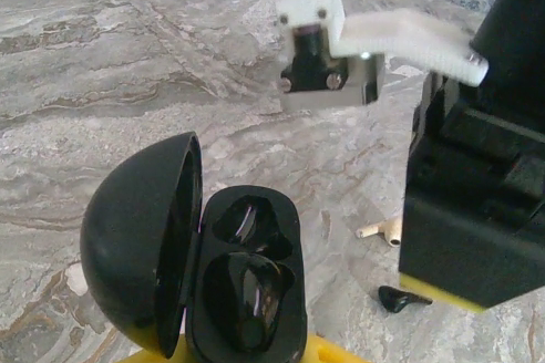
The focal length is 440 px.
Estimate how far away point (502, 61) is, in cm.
11.8
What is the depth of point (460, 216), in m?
0.129
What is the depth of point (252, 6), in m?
0.482
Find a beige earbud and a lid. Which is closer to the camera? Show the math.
Beige earbud: at (389, 227), depth ~ 28.2 cm
Lid: at (141, 221), depth ~ 6.9 cm
Depths: 6.9 < 28.2
Answer: lid
